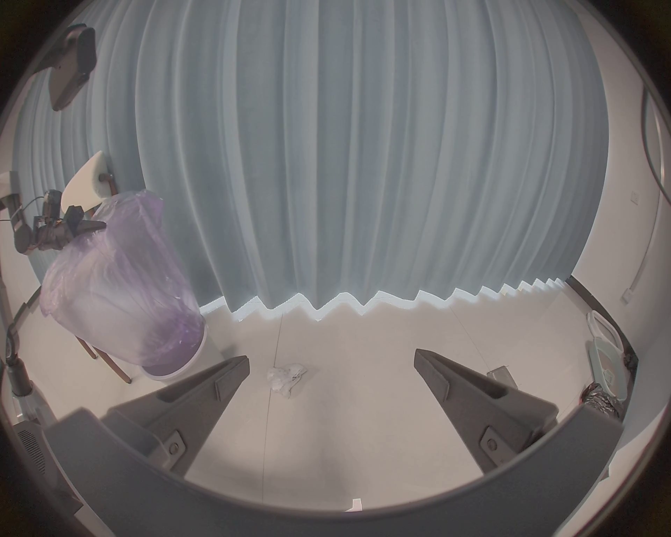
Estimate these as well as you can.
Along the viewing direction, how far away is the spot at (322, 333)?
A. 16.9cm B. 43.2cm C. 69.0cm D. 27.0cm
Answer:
C
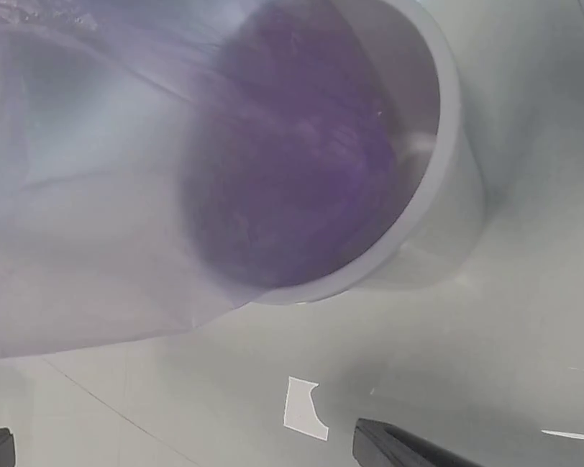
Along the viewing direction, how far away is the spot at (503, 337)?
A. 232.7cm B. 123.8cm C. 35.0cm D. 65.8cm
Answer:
C
